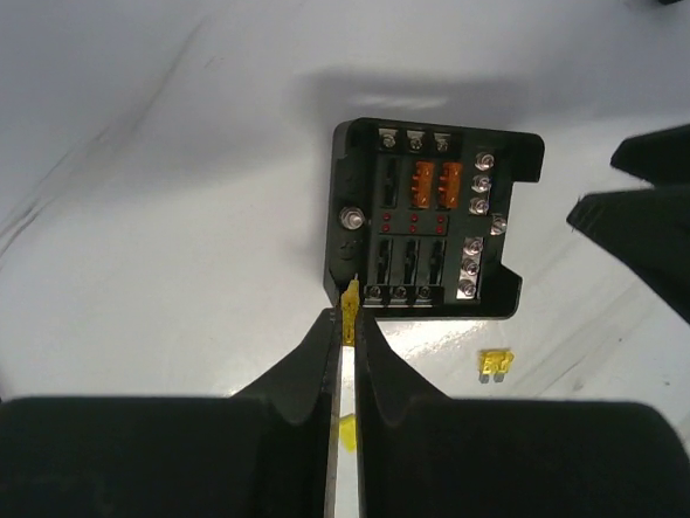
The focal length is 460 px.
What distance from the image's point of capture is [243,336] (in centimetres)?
22.8

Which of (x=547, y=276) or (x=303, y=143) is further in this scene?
(x=547, y=276)

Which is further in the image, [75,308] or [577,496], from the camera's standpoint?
[75,308]

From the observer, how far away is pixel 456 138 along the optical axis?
0.636 ft

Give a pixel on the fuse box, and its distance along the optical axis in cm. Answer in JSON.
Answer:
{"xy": [430, 215], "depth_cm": 20.1}

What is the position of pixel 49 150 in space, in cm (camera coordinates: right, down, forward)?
(-12.4, -4.5, 19.0)

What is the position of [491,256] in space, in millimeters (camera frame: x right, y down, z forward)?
(69, -1, 213)

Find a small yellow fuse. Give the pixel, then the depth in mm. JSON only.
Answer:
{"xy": [349, 305], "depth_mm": 143}

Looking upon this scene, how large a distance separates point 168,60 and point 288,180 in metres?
0.070

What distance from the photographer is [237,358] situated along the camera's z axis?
230mm

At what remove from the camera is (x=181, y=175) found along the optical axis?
0.203m

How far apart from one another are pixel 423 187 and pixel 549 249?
98 millimetres

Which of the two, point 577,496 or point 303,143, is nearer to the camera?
point 577,496

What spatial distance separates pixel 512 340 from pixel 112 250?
0.700 ft

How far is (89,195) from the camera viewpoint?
0.649 ft

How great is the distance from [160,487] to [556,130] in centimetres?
24.7

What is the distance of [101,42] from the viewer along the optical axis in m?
0.184

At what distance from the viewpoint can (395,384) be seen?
0.086m

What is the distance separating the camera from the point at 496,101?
220 millimetres
